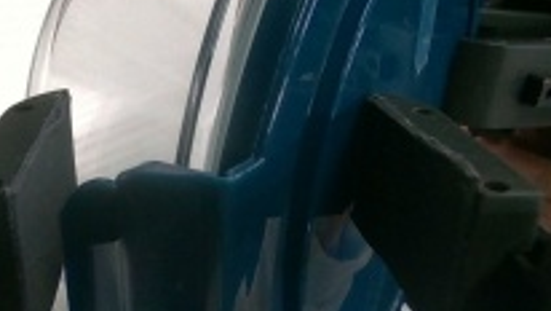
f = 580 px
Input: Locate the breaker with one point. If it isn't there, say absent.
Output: absent
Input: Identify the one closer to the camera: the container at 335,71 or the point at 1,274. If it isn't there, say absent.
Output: the point at 1,274
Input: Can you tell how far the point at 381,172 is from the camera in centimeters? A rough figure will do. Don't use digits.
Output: eleven centimetres
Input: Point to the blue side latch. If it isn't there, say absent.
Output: 175,282
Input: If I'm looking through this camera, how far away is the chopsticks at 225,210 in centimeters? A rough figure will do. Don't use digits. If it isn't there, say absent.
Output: absent
